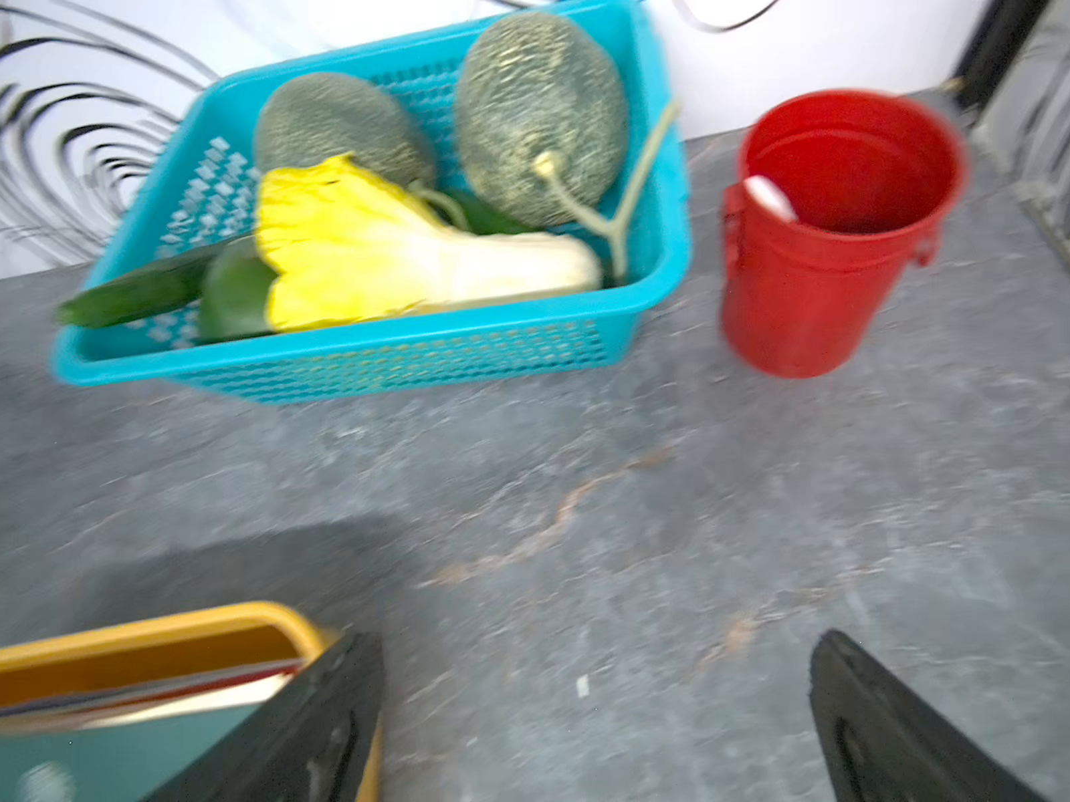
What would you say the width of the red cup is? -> 92mm
